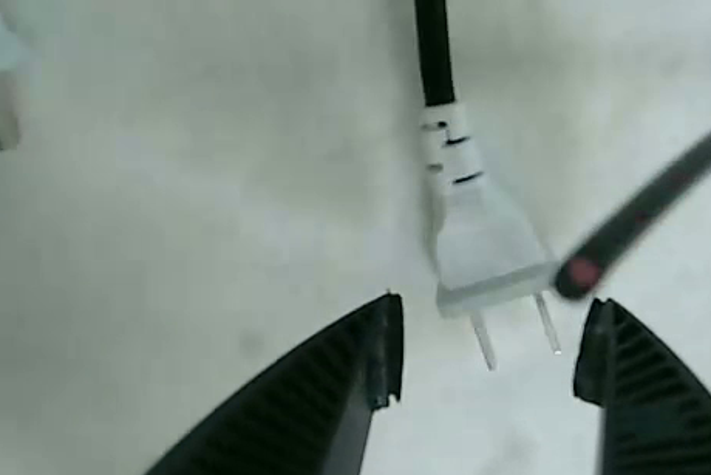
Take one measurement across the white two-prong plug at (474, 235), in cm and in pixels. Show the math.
True size ≈ 2.1 cm
Endpoints: (433, 239), (534, 231)
Size in pixels = √((534 − 433)² + (239 − 231)²) = 101 px
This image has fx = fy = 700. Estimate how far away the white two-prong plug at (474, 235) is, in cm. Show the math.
Depth = focal length × true size ÷ size in pixels = 700 × 2.1 ÷ 101 = 14.6 cm
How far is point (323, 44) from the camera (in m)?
0.13
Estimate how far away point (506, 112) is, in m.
0.13
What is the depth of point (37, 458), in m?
0.17
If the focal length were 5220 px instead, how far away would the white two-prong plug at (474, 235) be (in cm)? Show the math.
Depth = focal length × true size ÷ size in pixels = 5220 × 2.1 ÷ 101 = 108.5 cm
